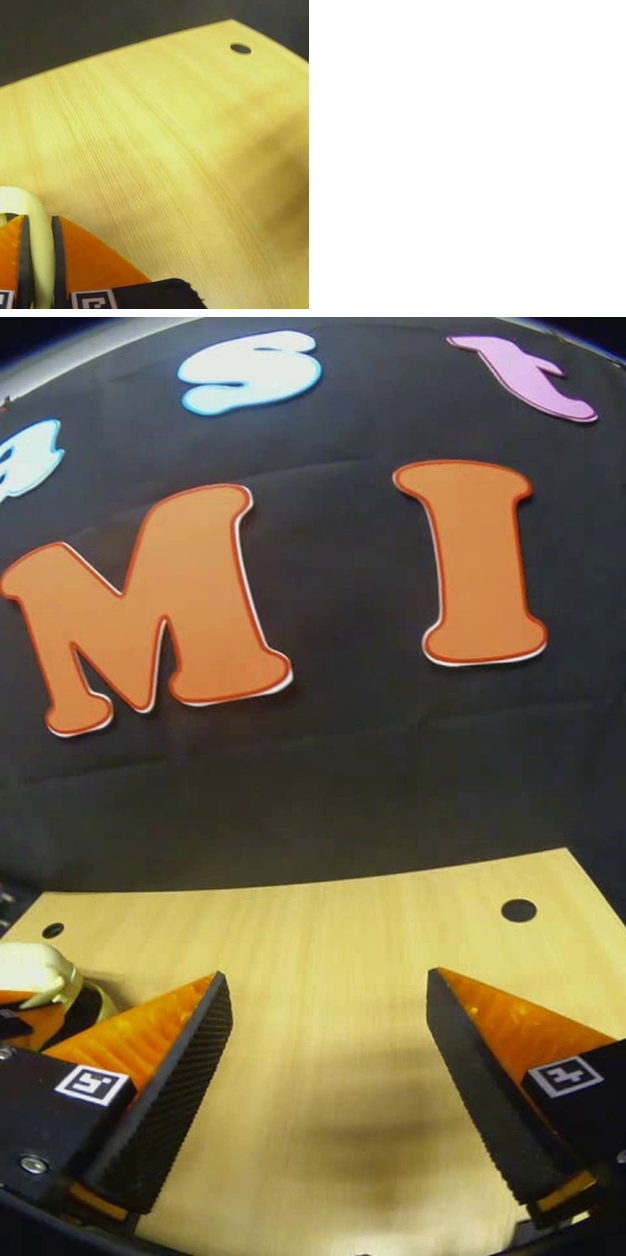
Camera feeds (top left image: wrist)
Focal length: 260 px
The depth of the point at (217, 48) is 0.621 meters.
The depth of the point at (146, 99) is 0.500 meters.
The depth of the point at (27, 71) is 0.450 meters.
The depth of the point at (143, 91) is 0.514 meters.
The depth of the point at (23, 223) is 0.125 meters.
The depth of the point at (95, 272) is 0.096 meters.
